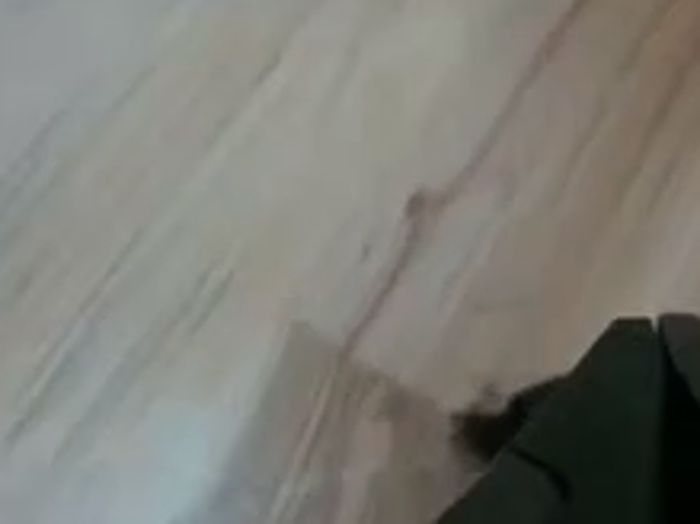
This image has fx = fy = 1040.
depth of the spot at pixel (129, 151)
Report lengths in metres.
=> 0.154 metres.
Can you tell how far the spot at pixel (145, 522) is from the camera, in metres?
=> 0.136 metres.
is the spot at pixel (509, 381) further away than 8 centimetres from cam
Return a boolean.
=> True
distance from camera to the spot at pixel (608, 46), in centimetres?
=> 15.9 centimetres.
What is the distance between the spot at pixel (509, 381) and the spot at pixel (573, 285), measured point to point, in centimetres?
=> 1.7 centimetres.
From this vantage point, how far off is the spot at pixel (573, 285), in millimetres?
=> 145 millimetres.
